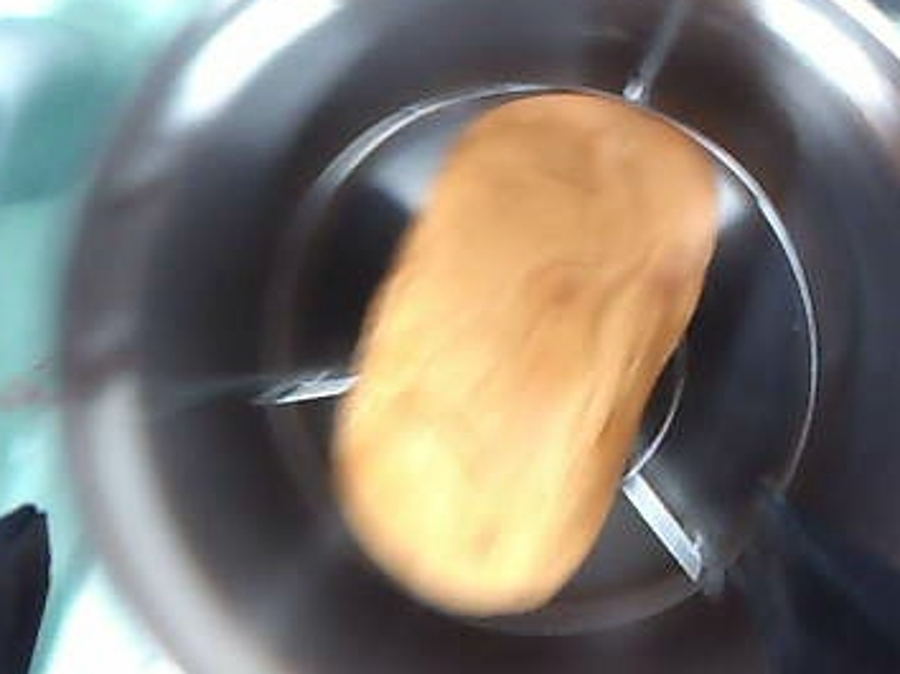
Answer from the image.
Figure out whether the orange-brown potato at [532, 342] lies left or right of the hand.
right
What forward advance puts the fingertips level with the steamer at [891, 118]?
5.1 cm
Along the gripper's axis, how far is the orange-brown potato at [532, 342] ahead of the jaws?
7.0 cm
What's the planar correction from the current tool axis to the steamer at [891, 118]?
right by 6.7 cm, up by 3.4 cm
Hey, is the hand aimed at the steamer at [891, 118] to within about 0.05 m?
no
